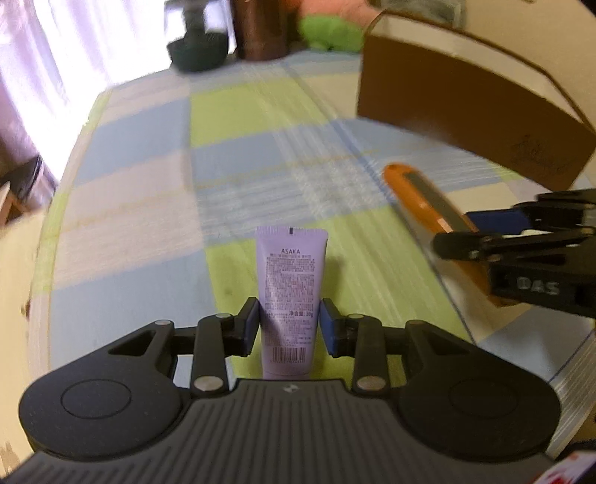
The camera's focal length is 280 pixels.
In this image, the depth of pixel [407, 163] is roughly twenty-nine centimetres.
In this image, the depth of pixel [264, 25] is roughly forty centimetres.
In this image, the depth of pixel [170, 274] is roughly twenty-one centimetres.
In this image, the depth of pixel [166, 330] is roughly nine centimetres.
In this image, the depth of pixel [371, 338] is roughly eight centimetres.
In this image, the depth of pixel [138, 36] is roughly ninety-four centimetres.
